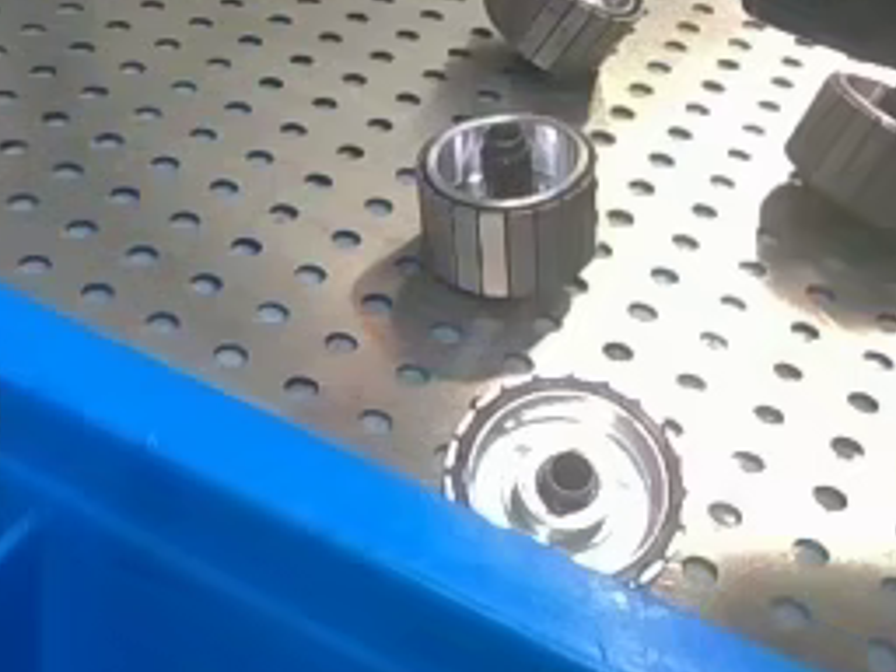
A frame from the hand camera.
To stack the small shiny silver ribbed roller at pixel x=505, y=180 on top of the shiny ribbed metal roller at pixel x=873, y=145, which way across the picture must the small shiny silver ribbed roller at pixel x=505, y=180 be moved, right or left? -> Right.
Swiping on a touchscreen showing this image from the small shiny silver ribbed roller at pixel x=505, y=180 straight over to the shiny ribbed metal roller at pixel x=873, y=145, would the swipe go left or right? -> Right.
